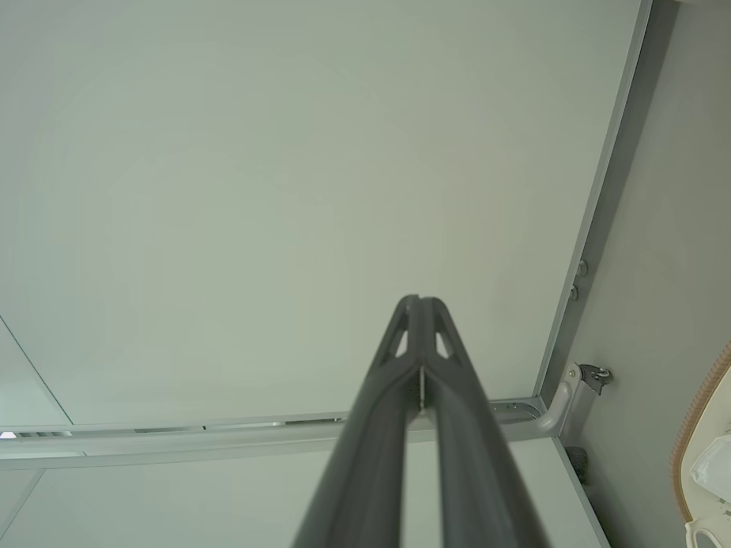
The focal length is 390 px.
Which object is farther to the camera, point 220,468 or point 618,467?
point 220,468

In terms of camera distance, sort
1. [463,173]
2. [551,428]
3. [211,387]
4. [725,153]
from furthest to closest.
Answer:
[211,387] → [551,428] → [463,173] → [725,153]

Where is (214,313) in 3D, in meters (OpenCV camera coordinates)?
(-0.300, 0.079, 0.813)

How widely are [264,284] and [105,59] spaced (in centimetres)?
42.5

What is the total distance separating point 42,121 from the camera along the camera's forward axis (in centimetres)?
62.4

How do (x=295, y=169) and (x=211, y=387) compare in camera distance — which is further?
(x=211, y=387)

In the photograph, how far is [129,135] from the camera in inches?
25.15

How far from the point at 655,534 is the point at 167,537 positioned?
2.892ft

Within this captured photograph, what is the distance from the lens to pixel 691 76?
52.8 cm

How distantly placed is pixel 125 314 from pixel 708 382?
943 millimetres

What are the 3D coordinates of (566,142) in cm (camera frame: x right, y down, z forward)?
(34.7, -22.8, 63.7)

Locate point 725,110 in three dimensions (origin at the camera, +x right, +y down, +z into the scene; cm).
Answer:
(49.6, -22.8, 47.2)

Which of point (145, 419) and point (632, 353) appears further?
point (145, 419)

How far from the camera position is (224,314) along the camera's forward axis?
816mm

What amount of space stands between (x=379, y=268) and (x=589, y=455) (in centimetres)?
65.5

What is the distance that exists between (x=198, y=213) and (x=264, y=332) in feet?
0.912

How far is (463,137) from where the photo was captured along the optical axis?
0.639 meters

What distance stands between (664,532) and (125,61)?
114.9cm

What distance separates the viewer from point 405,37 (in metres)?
0.568

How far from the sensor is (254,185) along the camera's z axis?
68.6 centimetres

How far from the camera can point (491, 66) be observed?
58.1 cm

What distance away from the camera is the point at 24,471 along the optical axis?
0.834 meters

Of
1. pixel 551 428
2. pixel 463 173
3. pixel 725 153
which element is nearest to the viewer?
pixel 725 153
